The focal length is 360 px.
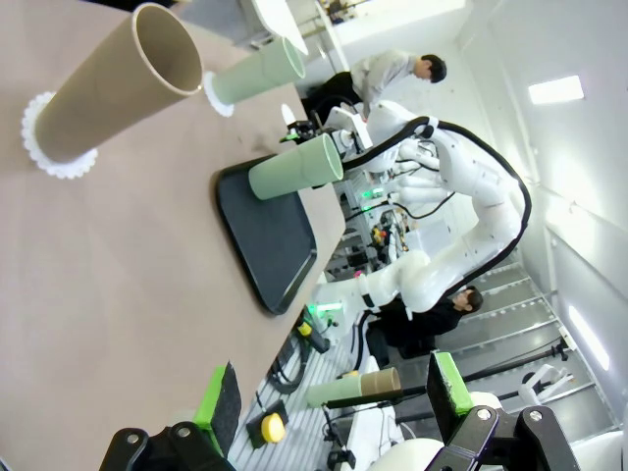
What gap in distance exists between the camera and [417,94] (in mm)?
4810

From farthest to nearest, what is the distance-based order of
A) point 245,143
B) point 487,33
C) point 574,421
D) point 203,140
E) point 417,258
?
point 487,33 → point 574,421 → point 417,258 → point 245,143 → point 203,140

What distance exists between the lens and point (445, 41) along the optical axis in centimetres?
429.7

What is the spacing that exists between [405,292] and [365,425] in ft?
1.525

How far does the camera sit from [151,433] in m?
0.294

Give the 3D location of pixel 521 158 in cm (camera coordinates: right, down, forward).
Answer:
(258.7, -102.9, 386.0)

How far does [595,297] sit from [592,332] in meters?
0.349

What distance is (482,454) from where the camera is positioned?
2.82 inches

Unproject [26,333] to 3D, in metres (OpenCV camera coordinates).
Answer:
(-0.226, 0.072, 0.210)

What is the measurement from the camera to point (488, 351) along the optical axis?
144.56 inches

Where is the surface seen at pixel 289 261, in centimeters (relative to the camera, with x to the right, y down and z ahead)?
(-4.8, 4.1, 71.8)

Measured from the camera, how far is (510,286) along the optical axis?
442.7 cm

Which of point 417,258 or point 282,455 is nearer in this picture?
point 282,455

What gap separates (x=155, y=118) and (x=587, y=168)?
334.4 centimetres

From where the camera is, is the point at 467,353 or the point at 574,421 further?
the point at 467,353

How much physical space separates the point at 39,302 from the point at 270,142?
0.647m

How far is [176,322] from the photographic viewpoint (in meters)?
0.382

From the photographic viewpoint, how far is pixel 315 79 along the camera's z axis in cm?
397.2

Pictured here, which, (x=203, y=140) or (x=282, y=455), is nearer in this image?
(x=203, y=140)

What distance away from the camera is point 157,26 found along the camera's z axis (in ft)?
0.798

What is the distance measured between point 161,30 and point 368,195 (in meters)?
2.690

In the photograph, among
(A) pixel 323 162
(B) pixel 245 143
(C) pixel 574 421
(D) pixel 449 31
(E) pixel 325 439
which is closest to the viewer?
(A) pixel 323 162

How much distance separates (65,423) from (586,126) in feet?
11.250
